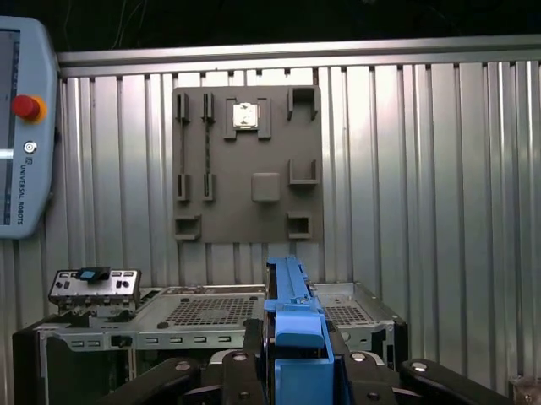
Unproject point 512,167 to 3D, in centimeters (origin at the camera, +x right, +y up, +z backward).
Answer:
(33.9, 5.6, -46.3)

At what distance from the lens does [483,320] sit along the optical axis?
0.46m

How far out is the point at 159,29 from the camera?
4.188 feet

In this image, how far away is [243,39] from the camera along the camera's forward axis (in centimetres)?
126.9

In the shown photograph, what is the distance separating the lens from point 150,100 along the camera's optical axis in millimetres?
467

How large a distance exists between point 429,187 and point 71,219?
506 mm

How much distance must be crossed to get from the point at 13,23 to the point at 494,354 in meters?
0.79

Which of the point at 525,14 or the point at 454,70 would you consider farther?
the point at 525,14

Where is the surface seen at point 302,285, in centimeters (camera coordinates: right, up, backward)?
(1.7, -4.2, -18.0)

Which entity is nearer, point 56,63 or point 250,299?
point 250,299

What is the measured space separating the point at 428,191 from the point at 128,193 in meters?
0.42

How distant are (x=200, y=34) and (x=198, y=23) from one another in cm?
4.3

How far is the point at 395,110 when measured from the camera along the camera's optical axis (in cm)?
46.4

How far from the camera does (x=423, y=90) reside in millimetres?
463

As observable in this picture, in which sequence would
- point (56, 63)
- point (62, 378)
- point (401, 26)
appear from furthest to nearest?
point (401, 26) > point (56, 63) > point (62, 378)

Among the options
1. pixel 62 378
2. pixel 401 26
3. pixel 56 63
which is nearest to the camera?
pixel 62 378

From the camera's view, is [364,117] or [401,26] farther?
[401,26]

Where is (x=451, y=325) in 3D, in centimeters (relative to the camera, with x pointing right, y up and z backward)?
(25.4, -16.6, -46.4)

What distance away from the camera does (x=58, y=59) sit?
0.46 meters

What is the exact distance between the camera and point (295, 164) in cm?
45.8

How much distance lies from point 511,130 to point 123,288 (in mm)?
538

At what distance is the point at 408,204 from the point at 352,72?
20.1 cm

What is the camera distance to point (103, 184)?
0.47 meters
